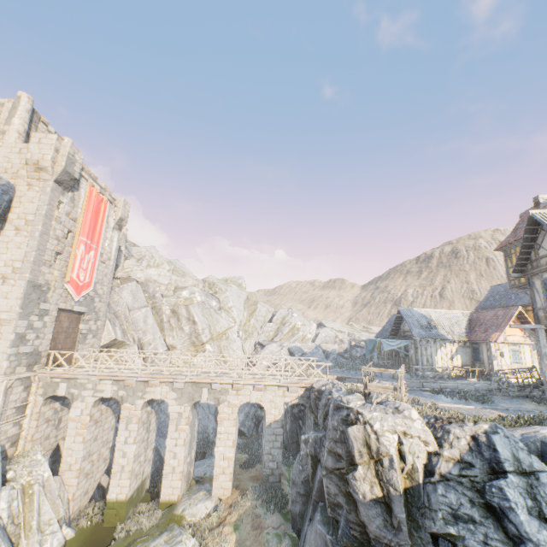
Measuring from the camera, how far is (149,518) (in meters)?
15.8

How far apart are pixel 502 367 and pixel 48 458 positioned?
1336 inches

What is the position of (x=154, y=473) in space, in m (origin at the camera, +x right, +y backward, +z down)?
(-9.00, -20.64, 15.06)

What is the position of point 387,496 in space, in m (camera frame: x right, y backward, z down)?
(3.68, -8.81, 7.17)

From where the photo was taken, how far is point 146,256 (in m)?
36.0

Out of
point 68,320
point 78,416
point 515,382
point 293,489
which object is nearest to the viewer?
point 293,489

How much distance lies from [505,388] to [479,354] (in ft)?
32.5

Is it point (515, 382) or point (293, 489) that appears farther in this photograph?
point (515, 382)

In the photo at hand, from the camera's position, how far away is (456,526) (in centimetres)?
725

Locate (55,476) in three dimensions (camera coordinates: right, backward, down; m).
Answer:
(-12.45, -15.66, 11.62)

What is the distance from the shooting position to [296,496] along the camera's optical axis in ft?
45.7

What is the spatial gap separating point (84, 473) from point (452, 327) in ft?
104

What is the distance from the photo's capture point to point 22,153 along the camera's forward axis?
58.2 ft

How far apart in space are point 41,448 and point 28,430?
5.22 ft

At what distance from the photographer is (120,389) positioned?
17281 mm

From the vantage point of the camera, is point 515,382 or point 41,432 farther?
point 515,382

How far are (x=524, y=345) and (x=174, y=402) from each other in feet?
95.4

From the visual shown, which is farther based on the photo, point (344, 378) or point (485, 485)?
point (344, 378)

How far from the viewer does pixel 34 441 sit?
16516mm

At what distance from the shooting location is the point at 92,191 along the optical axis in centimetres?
2125

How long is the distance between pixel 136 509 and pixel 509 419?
815 inches

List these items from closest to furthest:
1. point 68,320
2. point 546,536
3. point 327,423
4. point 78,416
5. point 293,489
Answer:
point 546,536 → point 327,423 → point 293,489 → point 78,416 → point 68,320

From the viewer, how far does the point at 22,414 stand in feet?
52.9
